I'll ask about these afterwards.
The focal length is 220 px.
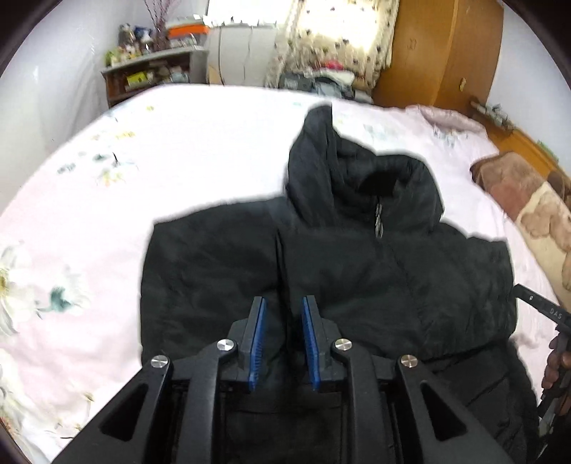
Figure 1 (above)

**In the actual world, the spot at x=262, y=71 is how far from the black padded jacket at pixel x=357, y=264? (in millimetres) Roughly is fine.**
1823 mm

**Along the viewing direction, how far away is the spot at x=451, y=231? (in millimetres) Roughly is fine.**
274 mm

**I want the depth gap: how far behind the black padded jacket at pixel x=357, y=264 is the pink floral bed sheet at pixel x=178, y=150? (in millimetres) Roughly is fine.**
170 mm

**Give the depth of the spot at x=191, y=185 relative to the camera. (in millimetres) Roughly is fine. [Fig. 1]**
291 mm

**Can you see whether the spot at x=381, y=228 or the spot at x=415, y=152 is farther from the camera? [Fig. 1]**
the spot at x=415, y=152

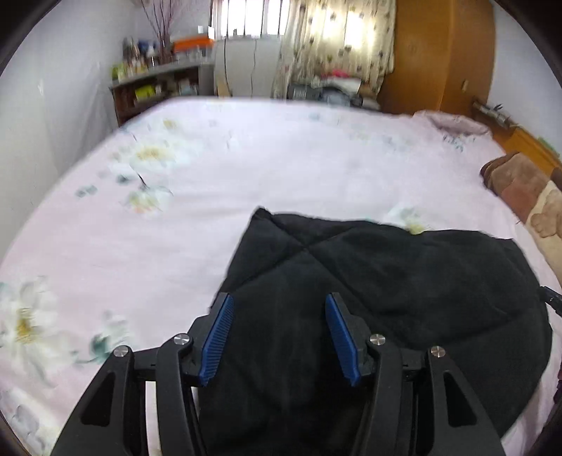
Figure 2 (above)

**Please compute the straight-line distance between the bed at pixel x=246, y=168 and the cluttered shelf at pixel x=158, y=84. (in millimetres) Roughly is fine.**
1416 mm

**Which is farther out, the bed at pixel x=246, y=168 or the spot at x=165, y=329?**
the bed at pixel x=246, y=168

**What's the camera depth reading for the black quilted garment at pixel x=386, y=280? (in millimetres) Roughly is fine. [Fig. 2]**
147 mm

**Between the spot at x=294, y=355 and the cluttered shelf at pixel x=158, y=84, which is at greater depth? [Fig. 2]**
the cluttered shelf at pixel x=158, y=84

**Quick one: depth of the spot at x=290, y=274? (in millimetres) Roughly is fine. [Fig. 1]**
156 mm

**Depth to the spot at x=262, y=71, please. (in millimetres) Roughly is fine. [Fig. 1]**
1339 mm

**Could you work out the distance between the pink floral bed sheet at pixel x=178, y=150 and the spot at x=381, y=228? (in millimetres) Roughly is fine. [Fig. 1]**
360 mm

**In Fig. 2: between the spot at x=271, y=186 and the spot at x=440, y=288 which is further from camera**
the spot at x=271, y=186

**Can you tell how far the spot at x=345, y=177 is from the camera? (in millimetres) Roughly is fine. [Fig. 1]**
270 mm

